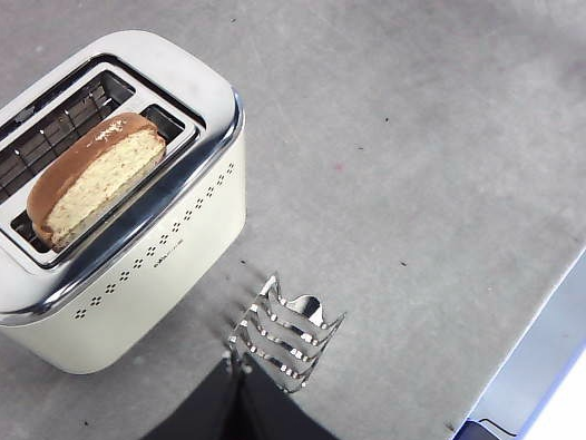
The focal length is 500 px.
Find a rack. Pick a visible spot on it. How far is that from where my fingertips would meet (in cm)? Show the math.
Where the fingertips would meet: at (237, 370), depth: about 13.3 cm
Rack: at (284, 335), depth: about 49.7 cm
Ahead = object depth - fingertip depth = 49.7 - 13.3 = 36.4 cm
Right of the fingertips: about 4.6 cm
Down from the fingertips: about 4.0 cm
Straight-line distance = sqrt(ahead^2 + right^2 + down^2) = sqrt(36.4^2 + 4.6^2 + 4.0^2) = 36.9 cm
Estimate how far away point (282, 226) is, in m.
0.547
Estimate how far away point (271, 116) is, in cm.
60.8
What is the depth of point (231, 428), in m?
0.107
